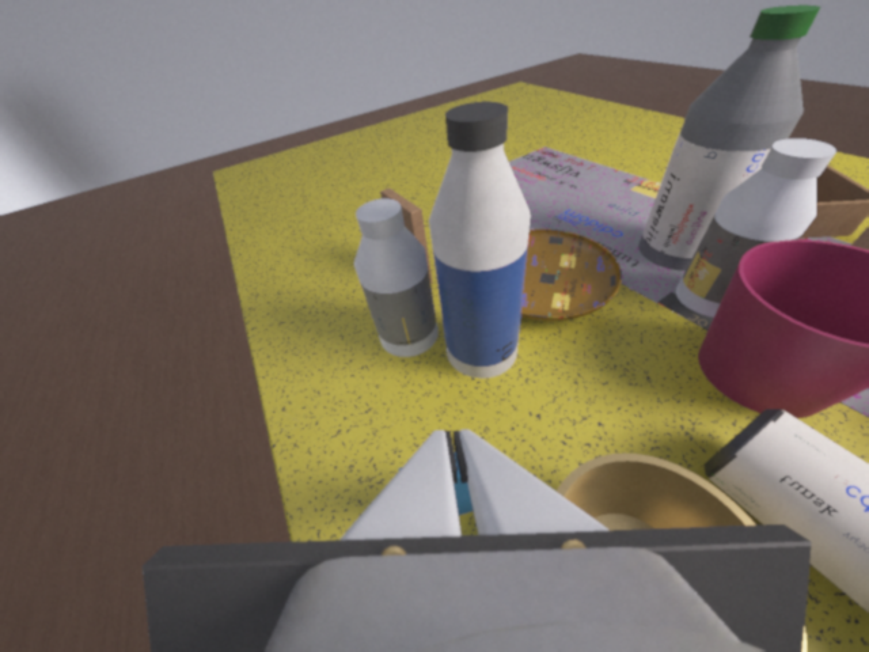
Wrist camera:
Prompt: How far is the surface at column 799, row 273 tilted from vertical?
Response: approx. 6 deg

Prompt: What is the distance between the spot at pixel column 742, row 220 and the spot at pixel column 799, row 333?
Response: approx. 0.098 m

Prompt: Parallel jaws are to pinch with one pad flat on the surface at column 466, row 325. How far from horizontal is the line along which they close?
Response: approx. 0 deg

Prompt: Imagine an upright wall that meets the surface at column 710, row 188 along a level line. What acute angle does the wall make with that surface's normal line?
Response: approx. 90 deg

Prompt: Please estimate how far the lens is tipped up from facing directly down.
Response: approx. 44 deg

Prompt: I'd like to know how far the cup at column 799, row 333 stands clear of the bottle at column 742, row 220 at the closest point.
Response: approx. 0.008 m

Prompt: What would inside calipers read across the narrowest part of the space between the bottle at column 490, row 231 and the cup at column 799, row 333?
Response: approx. 0.125 m

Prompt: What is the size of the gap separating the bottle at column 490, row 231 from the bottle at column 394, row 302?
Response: approx. 0.012 m

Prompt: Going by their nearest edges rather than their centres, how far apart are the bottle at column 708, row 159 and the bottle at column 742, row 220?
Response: approx. 0.011 m

